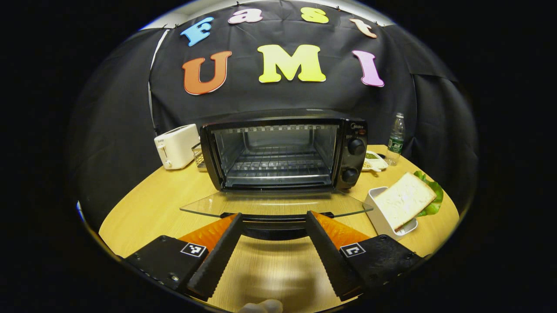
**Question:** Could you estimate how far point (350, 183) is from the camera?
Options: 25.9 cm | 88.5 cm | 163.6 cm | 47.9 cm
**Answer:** 25.9 cm

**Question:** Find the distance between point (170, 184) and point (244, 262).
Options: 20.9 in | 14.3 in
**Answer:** 14.3 in

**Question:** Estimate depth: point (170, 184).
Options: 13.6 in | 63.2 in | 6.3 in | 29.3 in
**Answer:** 13.6 in

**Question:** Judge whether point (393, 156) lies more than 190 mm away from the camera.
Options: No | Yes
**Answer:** Yes

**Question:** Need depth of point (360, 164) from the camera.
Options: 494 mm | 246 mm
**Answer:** 246 mm

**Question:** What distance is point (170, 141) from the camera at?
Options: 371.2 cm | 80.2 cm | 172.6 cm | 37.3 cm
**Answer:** 37.3 cm

